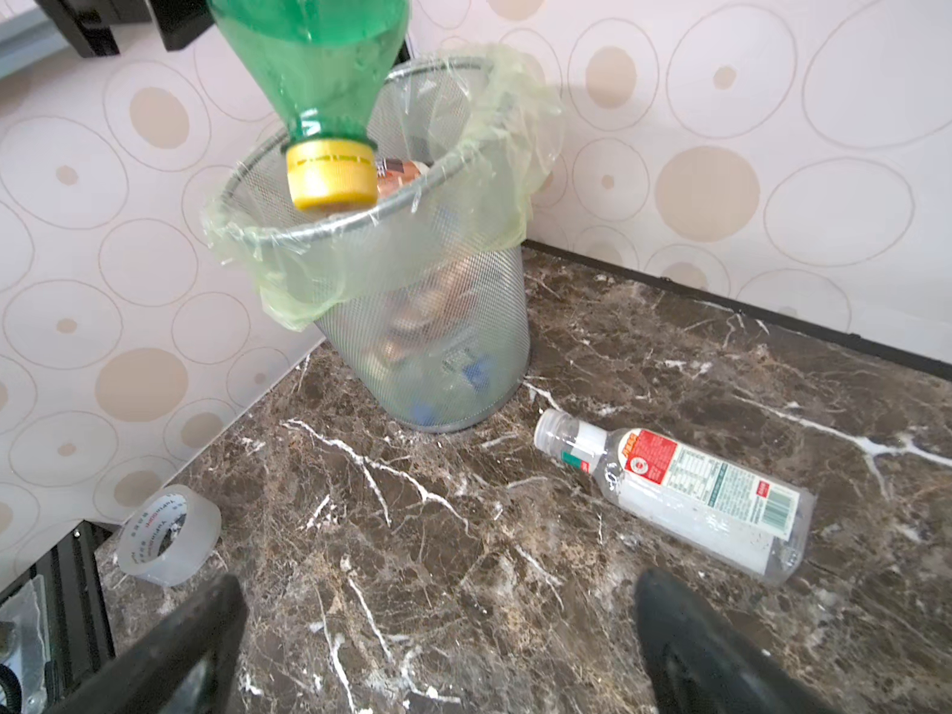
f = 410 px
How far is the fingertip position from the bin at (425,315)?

roughly 0.274 m

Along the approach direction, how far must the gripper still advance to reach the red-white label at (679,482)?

Approx. 0.181 m.

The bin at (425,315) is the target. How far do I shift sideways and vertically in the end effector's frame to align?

Go 0.013 m left and 0.038 m down.

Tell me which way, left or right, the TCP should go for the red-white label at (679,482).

Right, judging by the image.

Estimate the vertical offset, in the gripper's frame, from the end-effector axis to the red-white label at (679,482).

It's 0.132 m down.

